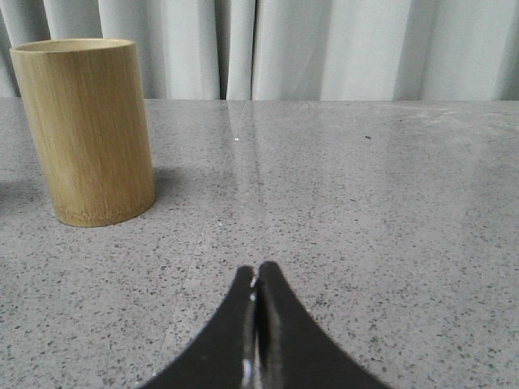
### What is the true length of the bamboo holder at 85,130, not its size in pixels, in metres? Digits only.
0.148

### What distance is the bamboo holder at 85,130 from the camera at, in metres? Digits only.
0.270

